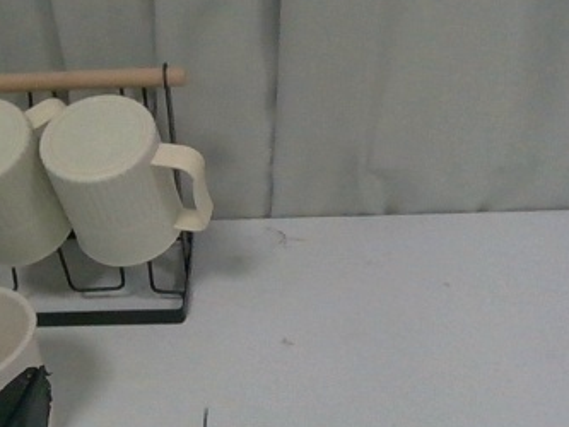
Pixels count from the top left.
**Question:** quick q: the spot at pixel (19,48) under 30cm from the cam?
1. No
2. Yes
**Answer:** 1.

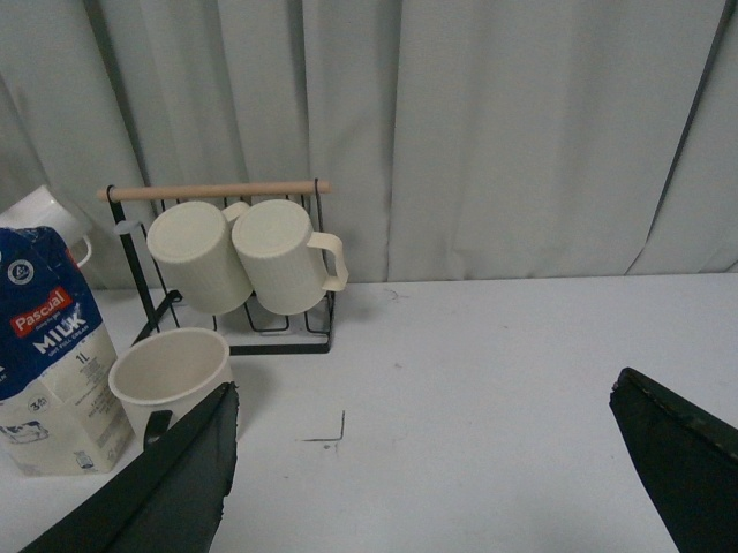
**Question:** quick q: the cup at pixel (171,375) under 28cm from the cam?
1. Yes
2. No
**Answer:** 2.

